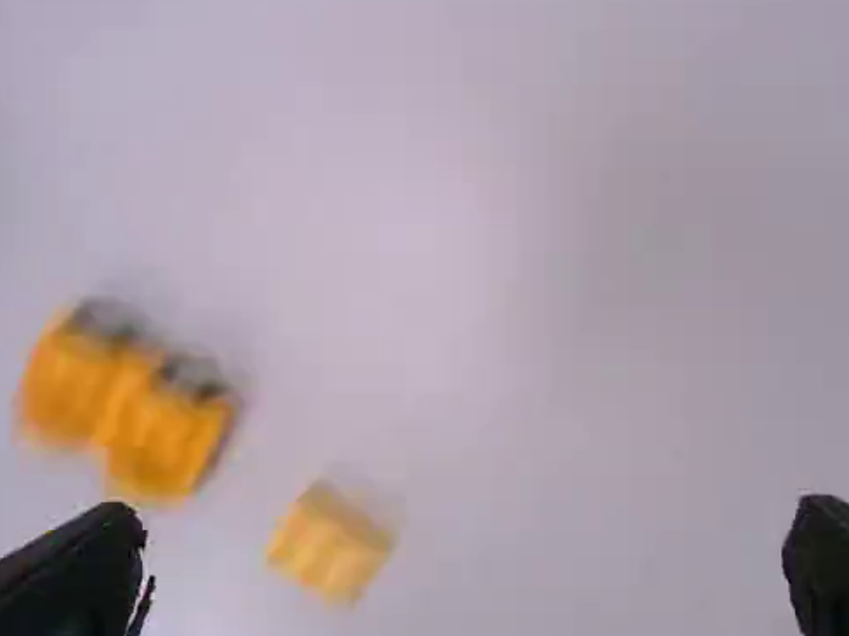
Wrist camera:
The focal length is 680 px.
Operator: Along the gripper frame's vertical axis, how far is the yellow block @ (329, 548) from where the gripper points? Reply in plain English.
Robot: In the tool frame, the vertical correction needed to align with the yellow block @ (329, 548) is 6.9 in down.
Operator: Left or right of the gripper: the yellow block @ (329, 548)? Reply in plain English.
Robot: To center on the yellow block @ (329, 548), the arm must translate left.
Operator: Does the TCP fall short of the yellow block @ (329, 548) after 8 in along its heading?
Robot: No
